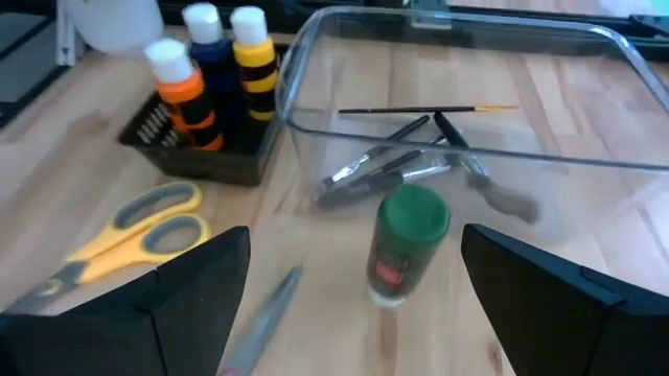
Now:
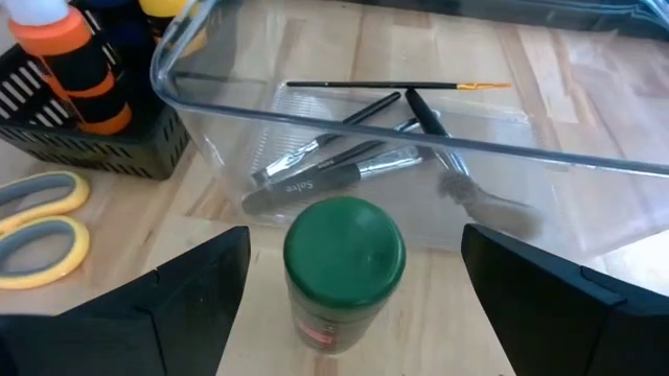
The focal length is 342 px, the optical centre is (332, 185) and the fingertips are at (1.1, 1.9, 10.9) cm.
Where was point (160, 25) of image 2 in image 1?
[248, 72]
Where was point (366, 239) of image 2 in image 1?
[428, 209]
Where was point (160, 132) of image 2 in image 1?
[259, 151]
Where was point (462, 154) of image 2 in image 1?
[483, 159]
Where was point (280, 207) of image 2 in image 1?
[344, 204]
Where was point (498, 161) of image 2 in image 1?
[507, 162]
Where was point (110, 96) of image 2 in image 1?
[212, 127]
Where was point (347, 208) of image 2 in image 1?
[416, 191]
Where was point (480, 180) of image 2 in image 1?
[496, 178]
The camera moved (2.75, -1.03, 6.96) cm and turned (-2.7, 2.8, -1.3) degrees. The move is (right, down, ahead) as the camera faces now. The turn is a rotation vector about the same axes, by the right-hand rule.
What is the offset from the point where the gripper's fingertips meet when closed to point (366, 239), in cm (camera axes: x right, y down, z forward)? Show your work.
In image 1: (428, 209)
Lens distortion: small
Corrected for the turn = (428, 209) rotated by (2.7, -2.8, 1.3) degrees = (410, 195)
Shift in x = 410 − 366 = 44 px
Pixels from centre = 410 − 332 = 78 px
Depth = (focal length × move right − pixels from centre × move ahead) ÷ shift = (342 × 2.75 − 78 × 6.96) ÷ 44 = (940.5 − 542.88) ÷ 44 = 397.62 ÷ 44 = 9.0 cm
Right of the camera = (x − centre x) × depth ÷ focal length = (366 − 332) × 9.0 ÷ 342 = 0.9 cm
Down from the camera = (y − centre y) × depth ÷ focal length = (239 − 185) × 9.0 ÷ 342 = 1.4 cm
From the fingertips = (right, down, depth) − fingertips = (0.9, 1.4, 9.0) − (1.1, 1.9, 10.9) = (-0.2, -0.5, -1.9) cm
Between the fingers? maybe
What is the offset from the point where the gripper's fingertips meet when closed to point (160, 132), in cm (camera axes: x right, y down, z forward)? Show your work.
In image 1: (259, 151)
Lens distortion: small
Corrected for the turn = (259, 151) rotated by (2.7, -2.8, 1.3) degrees = (242, 132)
Shift in x = 242 − 160 = 82 px
Pixels from centre = 242 − 332 = -90 px
Depth = (focal length × move right − pixels from centre × move ahead) ÷ shift = (342 × 2.75 − (-90) × 6.96) ÷ 82 = (940.5 − (-626.4)) ÷ 82 = 1566.9 ÷ 82 = 19.1 cm
Right of the camera = (x − centre x) × depth ÷ focal length = (160 − 332) × 19.1 ÷ 342 = -9.6 cm
Down from the camera = (y − centre y) × depth ÷ focal length = (132 − 185) × 19.1 ÷ 342 = -3.0 cm
From the fingertips = (right, down, depth) − fingertips = (-9.6, -3.0, 19.1) − (1.1, 1.9, 10.9) = (-10.7, -4.9, 8.2) cm
Between the fingers? no
